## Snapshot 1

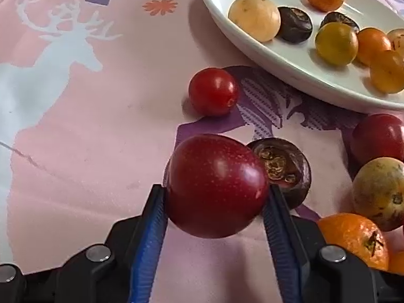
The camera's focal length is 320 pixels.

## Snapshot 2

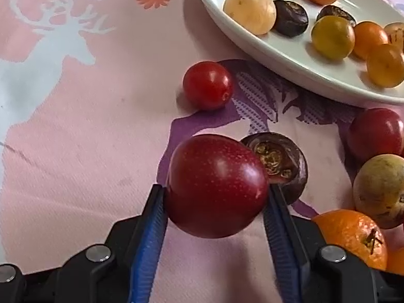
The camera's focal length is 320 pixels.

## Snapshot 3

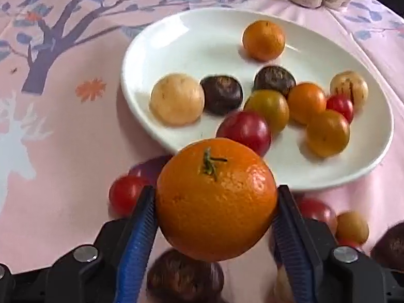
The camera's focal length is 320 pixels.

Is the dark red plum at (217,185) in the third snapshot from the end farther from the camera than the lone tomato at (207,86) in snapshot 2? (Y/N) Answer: N
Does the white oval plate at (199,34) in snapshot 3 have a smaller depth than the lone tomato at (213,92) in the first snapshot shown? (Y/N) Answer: N
